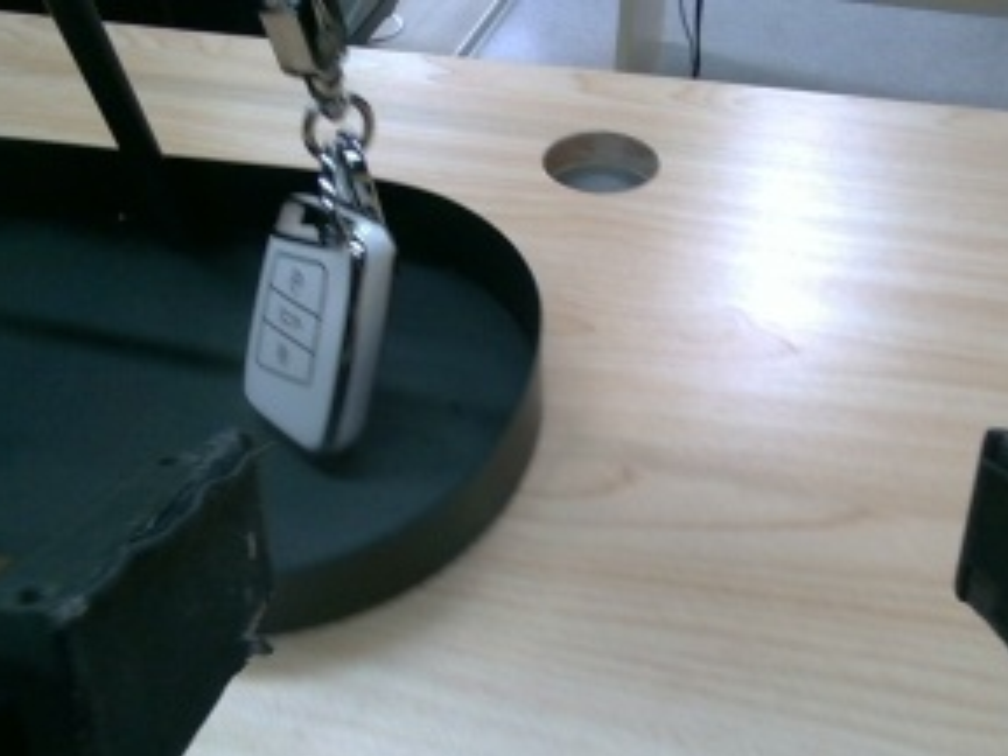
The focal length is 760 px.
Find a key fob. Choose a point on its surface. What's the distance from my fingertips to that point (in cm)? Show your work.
Where the fingertips would meet: pixel (611, 463), depth: about 11.2 cm
Key fob: pixel (334, 253), depth: about 19.5 cm
Ahead = object depth - fingertip depth = 19.5 - 11.2 = 8.3 cm
Right of the fingertips: about -6.4 cm
Down from the fingertips: about -4.9 cm
Total distance = sqrt(ahead^2 + right^2 + down^2) = sqrt(8.3^2 + (-6.4)^2 + (-4.9)^2) = 11.6 cm
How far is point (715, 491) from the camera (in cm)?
21.2
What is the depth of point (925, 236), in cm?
29.1
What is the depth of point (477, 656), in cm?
18.1
